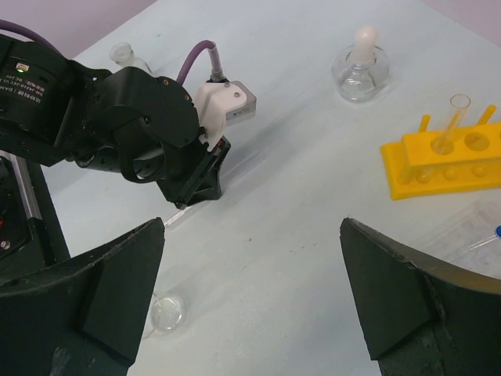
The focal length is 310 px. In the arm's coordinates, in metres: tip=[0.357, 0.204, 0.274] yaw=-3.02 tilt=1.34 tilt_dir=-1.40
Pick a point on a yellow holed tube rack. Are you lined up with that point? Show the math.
Yellow holed tube rack: at (419, 168)
Where the gripper would land if lowered straight down: (297, 292)
Offset right in the picture ≈ 0.142 m
Offset up in the picture ≈ 0.107 m
Picture right, in the arm's axes = (cos(yaw), sin(yaw)) = (cos(-3.02), sin(-3.02)) = (-0.993, -0.121)
Picture up, in the arm's axes = (-sin(yaw), cos(yaw)) = (0.121, -0.993)
Move = offset right × picture right + offset up × picture up = 0.142 × (-0.993, -0.121) + 0.107 × (0.121, -0.993) = (-0.128, -0.123) m
Goal = tip + move = (0.357, 0.204) + (-0.128, -0.123) = (0.229, 0.081) m
Length of the move = √((-0.128)² + (-0.123)²) = 0.178 m
Lined up (within 0.02 m)? 0.178 ≥ 0.02, so no
